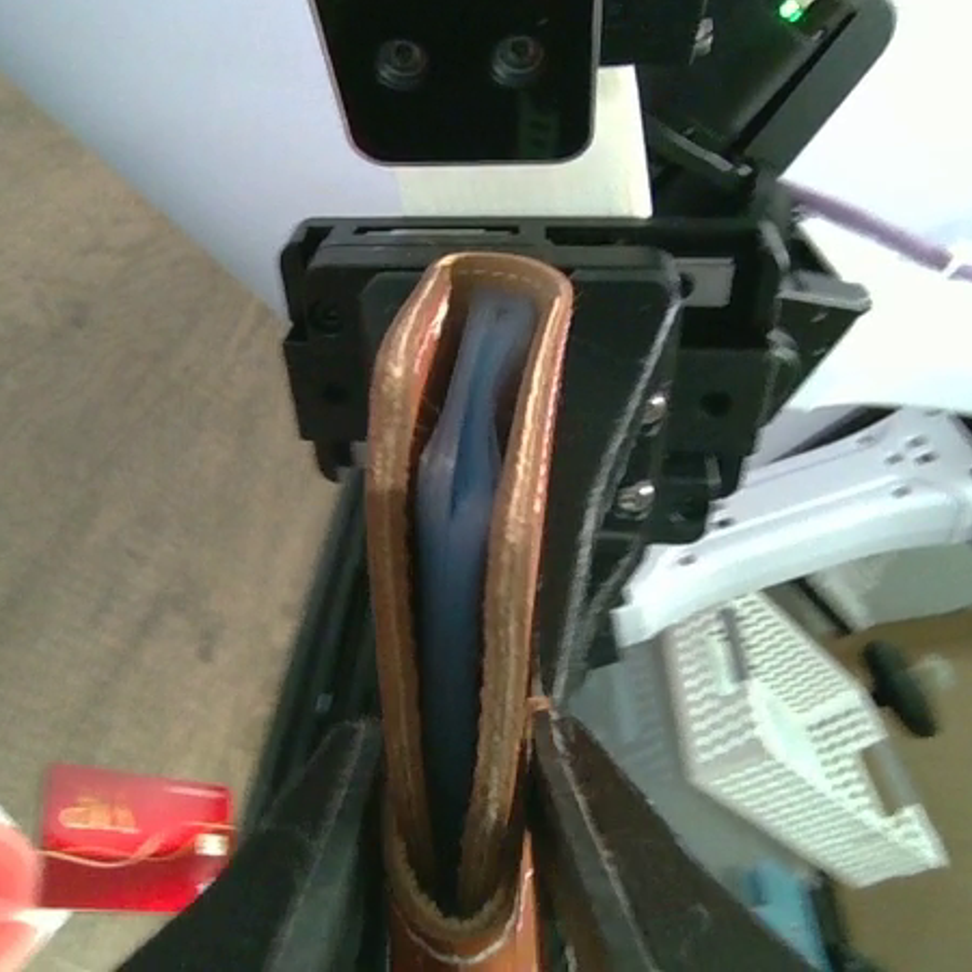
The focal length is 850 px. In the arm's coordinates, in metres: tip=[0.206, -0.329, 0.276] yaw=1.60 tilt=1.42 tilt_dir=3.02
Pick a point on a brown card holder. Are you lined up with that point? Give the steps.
Brown card holder: at (495, 934)
Going straight down, the gripper lands: below the picture
Error right in the picture ≈ 0.001 m
Error up in the picture ≈ -0.019 m (measured in the arm's xy plane; from this camera angle, the point appears above the landing spot)
Picture right, in the arm's axes = (cos(yaw), sin(yaw)) = (cos(1.60), sin(1.60)) = (-0.029, 1.000)
Picture up, in the arm's axes = (-sin(yaw), cos(yaw)) = (-1.000, -0.029)
Move = error right * picture right + error up * picture up = 0.001 * (-0.029, 1.000) + (-0.019) * (-1.000, -0.029) = (0.019, 0.002) m
Goal = tip + move = (0.206, -0.329) + (0.019, 0.002) = (0.225, -0.327) m
Length of the move = sqrt(0.019^2 + 0.002^2) = 0.019 m
Lined up (within 0.02 m)? 0.019 < 0.02, so yes
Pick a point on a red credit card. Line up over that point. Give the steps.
Red credit card: at (130, 841)
Going straight down, the gripper lands: below the picture
Error right in the picture ≈ 0.074 m
Error up in the picture ≈ 0.123 m
Picture right, in the arm's axes = (cos(yaw), sin(yaw)) = (cos(1.60), sin(1.60)) = (-0.029, 1.000)
Picture up, in the arm's axes = (-sin(yaw), cos(yaw)) = (-1.000, -0.029)
Move = error right * picture right + error up * picture up = 0.074 * (-0.029, 1.000) + 0.123 * (-1.000, -0.029) = (-0.125, 0.070) m
Goal = tip + move = (0.206, -0.329) + (-0.125, 0.070) = (0.081, -0.259) m
Length of the move = sqrt((-0.125)^2 + 0.070^2) = 0.143 m
Lined up to begin with (within 0.02 m)? 0.143 >= 0.02, so no
